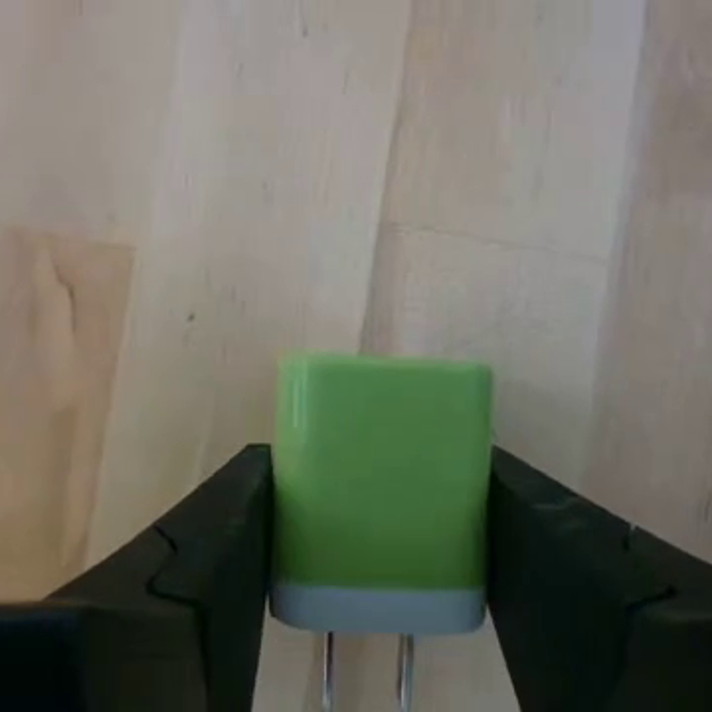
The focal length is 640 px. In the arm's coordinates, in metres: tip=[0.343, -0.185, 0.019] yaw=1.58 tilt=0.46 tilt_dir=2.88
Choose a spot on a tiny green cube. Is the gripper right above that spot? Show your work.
Tiny green cube: at (382, 465)
Spot straight below the gripper: (373, 474)
Gap right in the picture ≈ -0.003 m
Gap up in the picture ≈ 0.003 m
Picture right, in the arm's axes = (cos(yaw), sin(yaw)) = (cos(1.58), sin(1.58)) = (-0.009, 1.000)
Picture up, in the arm's axes = (-sin(yaw), cos(yaw)) = (-1.000, -0.009)
Move = gap right × picture right + gap up × picture up = -0.003 × (-0.009, 1.000) + 0.003 × (-1.000, -0.009) = (-0.003, -0.003) m
Target = tip + move = (0.343, -0.185) + (-0.003, -0.003) = (0.340, -0.188) m
Distance to move = √((-0.003)² + (-0.003)²) = 0.004 m
Lined up (within 0.02 m)? 0.004 < 0.02, so yes
